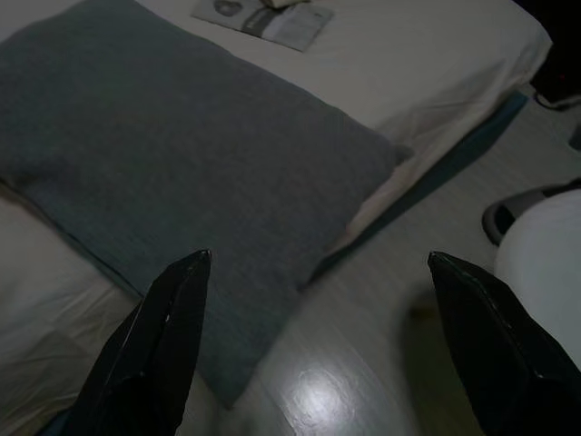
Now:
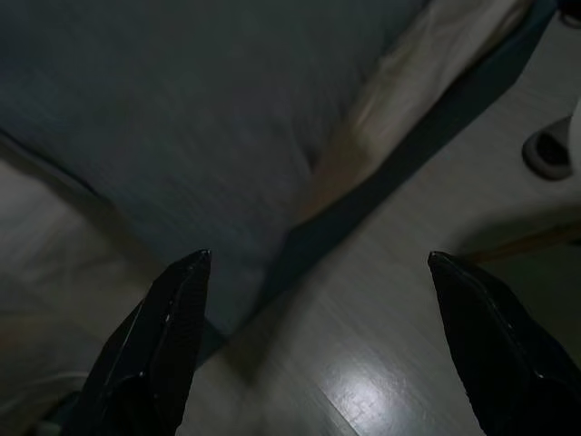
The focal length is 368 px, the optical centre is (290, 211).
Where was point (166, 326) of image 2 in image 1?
on the gripper
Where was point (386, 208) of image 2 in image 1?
[359, 254]
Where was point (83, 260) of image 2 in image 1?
[113, 318]
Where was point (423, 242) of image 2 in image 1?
[386, 289]
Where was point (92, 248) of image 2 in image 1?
[121, 309]
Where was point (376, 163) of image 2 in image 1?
[354, 237]
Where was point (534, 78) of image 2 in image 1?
[503, 150]
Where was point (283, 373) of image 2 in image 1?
[251, 394]
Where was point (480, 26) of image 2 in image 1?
[456, 129]
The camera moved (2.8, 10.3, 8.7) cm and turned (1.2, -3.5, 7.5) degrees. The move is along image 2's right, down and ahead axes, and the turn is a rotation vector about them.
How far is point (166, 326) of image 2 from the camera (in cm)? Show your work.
Same point in image 1: it moves with the camera, so can't triangulate
Depth by eye ≈ 7.8 cm
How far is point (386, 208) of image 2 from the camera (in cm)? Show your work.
Same point in image 1: (359, 254)
Lens distortion: small
With the camera's turn undone = (359, 254) rotated by (-1.2, 3.5, -7.5) degrees = (388, 251)
Shift in y = 251 - 208 = 43 px
Pixels from centre = 251 - 211 = 40 px
Depth = (focal length · move down - pixels from centre · move ahead) / shift = (368 · 10.3 - 40 · 8.7) / 43 = (3790.4 - 348) / 43 = 3442.4 / 43 = 80.1 cm
